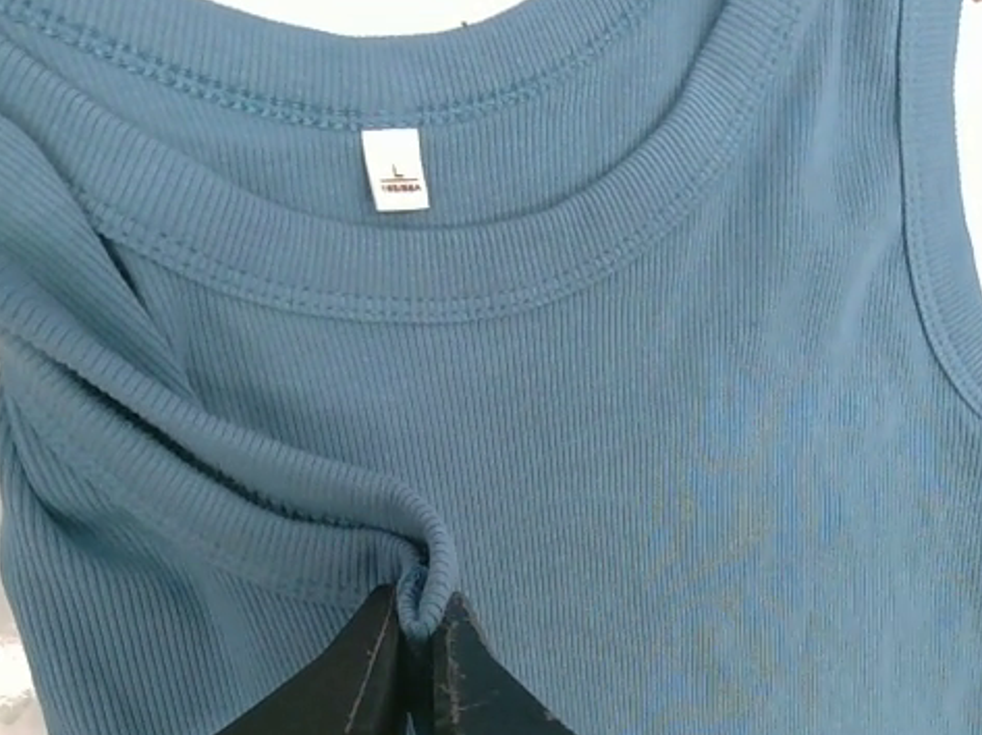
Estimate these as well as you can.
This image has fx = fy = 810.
I need the ribbed cloth at <682, 395> at the small white tag at <395, 167>. Do I move it left or right in the picture?
Answer: left
The small white tag at <395, 167> is the goal: which vertical direction on screen gets the ribbed cloth at <682, 395> there?
Answer: up
Quick check: is the small white tag at <395, 167> more than 25 millimeters wide? Answer yes or no.
Answer: no
